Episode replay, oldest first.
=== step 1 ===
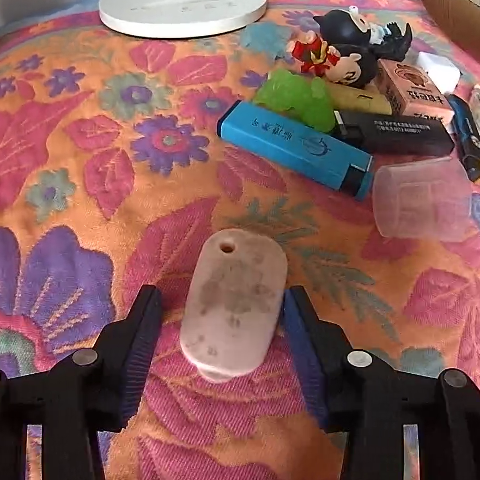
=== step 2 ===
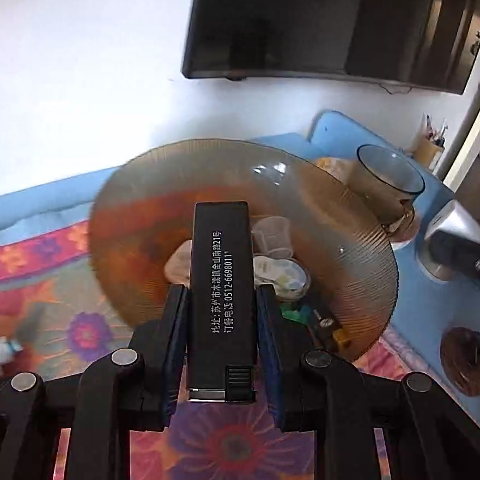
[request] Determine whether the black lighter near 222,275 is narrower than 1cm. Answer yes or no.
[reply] no
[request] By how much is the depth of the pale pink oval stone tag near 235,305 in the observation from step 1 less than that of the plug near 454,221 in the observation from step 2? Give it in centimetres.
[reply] 3.9cm
